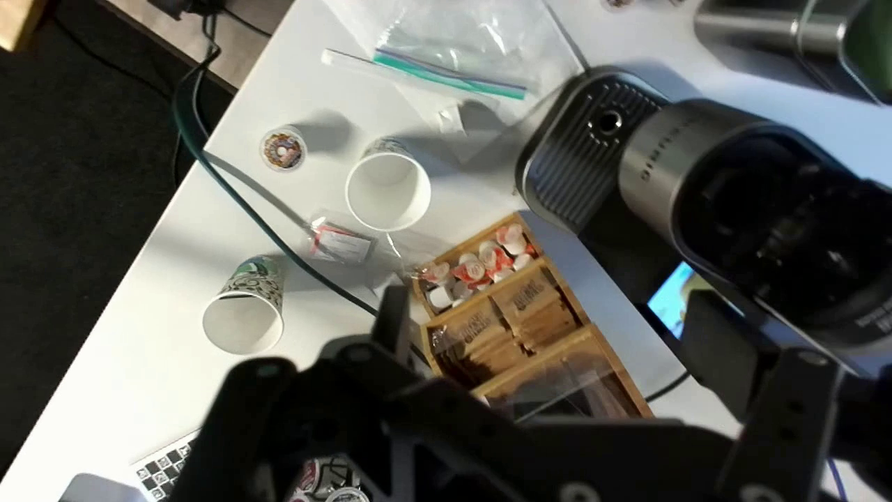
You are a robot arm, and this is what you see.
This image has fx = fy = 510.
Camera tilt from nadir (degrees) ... 29
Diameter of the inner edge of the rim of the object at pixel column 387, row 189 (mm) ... 82
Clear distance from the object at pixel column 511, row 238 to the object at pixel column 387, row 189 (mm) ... 138
